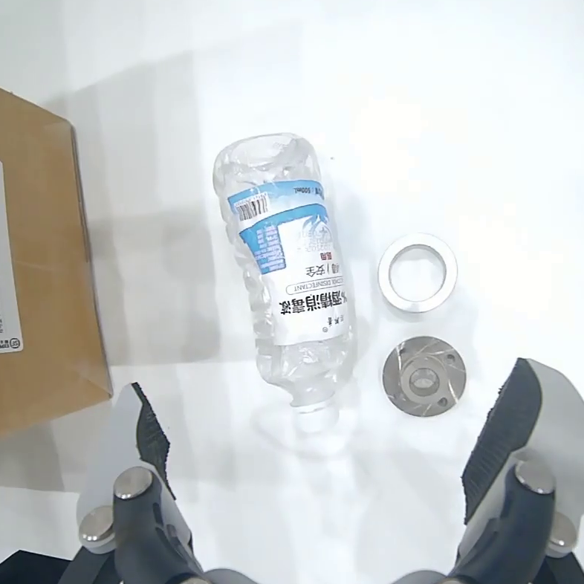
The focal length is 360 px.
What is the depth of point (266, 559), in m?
0.317
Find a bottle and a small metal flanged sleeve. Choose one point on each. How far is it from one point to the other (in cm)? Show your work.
Bottle: pixel (268, 186), depth ≈ 20.1 cm
Small metal flanged sleeve: pixel (413, 241), depth ≈ 23.4 cm
Gap in the image plane ≈ 9.1 cm
Depth gap = 23.4 - 20.1 = 3.3 cm
Distance = sqrt(gap in the image plane^2 + depth gap^2) = sqrt(9.1^2 + 3.3^2) = 9.7 cm
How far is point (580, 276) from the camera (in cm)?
22.7
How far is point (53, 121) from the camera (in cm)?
26.9
